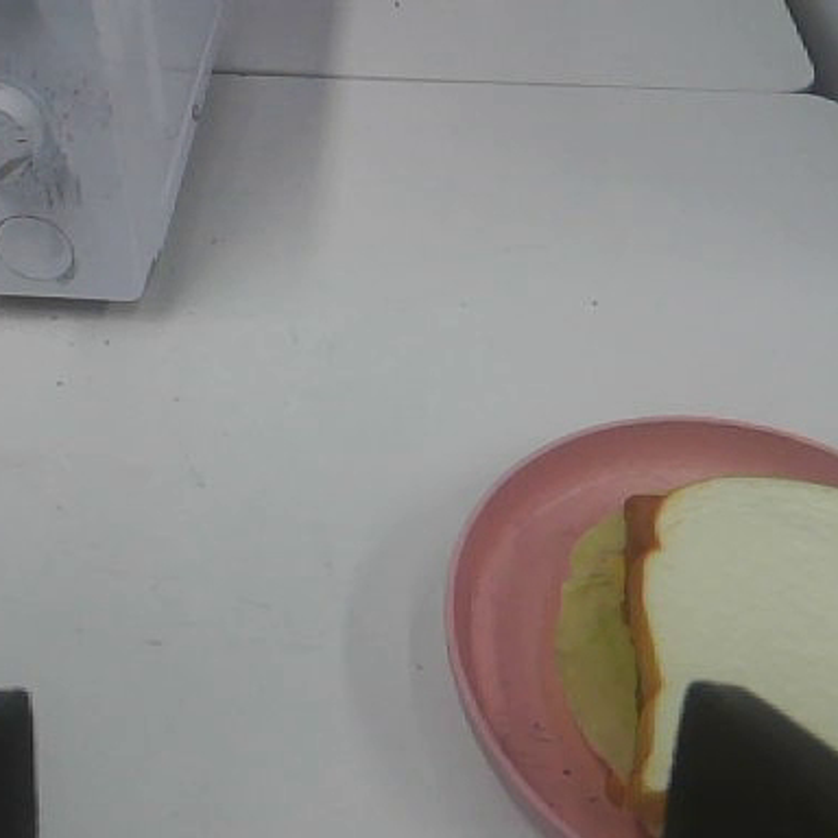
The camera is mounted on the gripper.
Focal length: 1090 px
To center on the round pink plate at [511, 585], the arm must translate right.
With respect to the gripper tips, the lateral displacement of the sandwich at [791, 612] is 15cm to the right.
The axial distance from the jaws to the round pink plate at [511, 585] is 27cm.
